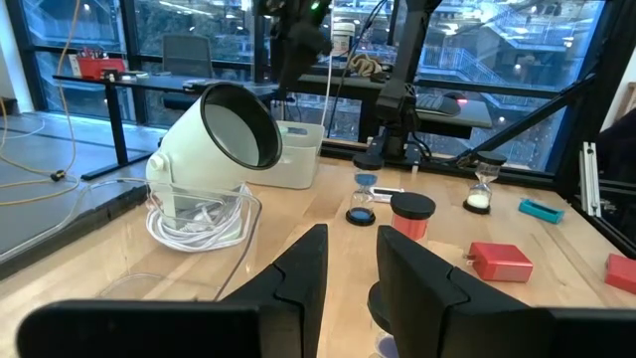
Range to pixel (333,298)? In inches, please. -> 13.2 inches
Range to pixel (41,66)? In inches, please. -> 144.2 inches
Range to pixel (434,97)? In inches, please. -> 53.2 inches
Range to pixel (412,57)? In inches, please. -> 26.8 inches
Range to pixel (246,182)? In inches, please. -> 23.6 inches
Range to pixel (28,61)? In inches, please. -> 143.8 inches
